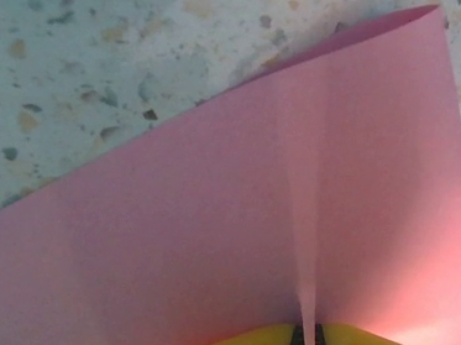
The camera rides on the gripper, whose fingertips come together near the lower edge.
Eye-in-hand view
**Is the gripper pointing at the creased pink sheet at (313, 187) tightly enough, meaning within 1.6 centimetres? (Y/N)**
N

